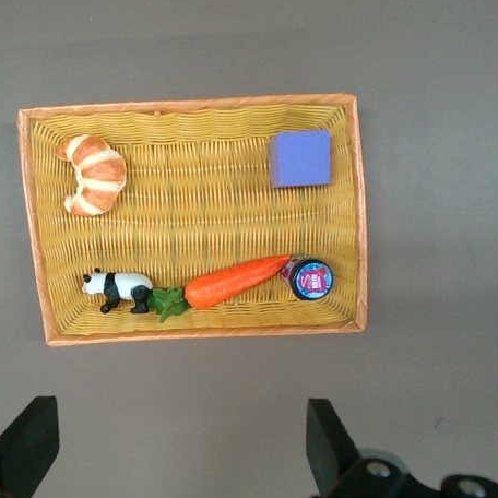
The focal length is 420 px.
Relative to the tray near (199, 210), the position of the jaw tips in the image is lower.
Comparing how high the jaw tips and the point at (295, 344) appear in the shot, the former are lower.
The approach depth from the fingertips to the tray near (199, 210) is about 40.3 cm.
